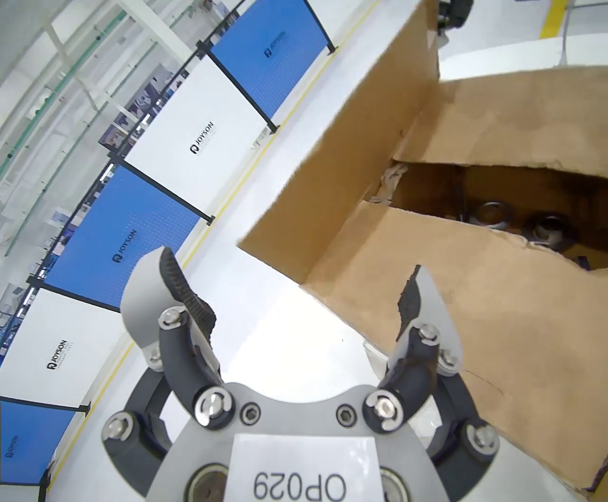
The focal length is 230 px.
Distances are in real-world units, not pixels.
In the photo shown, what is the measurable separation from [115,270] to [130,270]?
0.477 ft

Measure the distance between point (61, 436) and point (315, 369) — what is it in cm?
368.5

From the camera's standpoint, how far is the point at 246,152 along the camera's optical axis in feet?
9.211

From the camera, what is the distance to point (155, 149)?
225.9cm

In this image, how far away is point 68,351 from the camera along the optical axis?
7.588 feet

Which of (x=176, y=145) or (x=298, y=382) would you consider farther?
(x=176, y=145)

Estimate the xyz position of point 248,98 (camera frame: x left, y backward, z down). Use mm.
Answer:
(549, -2613, -1863)

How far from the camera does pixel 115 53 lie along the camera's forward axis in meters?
5.612

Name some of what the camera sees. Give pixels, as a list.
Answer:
- box [476,310]

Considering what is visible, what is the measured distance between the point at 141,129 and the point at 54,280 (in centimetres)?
172.1

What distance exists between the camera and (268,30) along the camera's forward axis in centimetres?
247.5

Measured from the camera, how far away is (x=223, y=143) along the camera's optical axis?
262.3 centimetres

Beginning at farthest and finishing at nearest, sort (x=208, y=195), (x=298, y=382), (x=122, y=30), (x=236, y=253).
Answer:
(x=122, y=30) → (x=208, y=195) → (x=236, y=253) → (x=298, y=382)

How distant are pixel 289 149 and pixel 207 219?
1.280 meters

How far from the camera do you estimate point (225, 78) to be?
2410 millimetres

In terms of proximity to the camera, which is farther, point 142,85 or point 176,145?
point 142,85

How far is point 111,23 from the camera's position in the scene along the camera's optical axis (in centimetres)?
482.4

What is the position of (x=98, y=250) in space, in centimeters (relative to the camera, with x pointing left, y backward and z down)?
(200.7, -223.8, -6.5)
